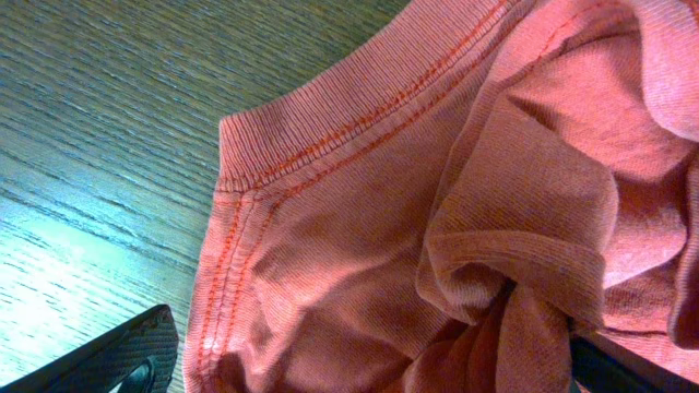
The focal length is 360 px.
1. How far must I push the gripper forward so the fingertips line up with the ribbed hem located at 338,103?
0.031 m.
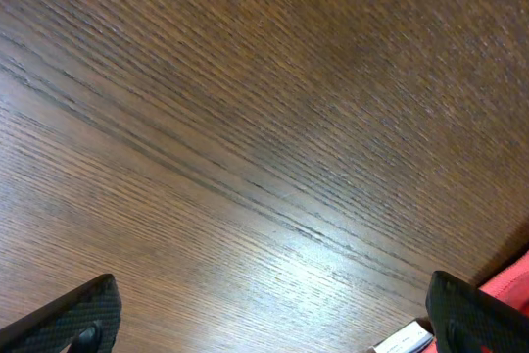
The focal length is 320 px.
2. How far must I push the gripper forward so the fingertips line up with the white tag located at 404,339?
0.062 m.
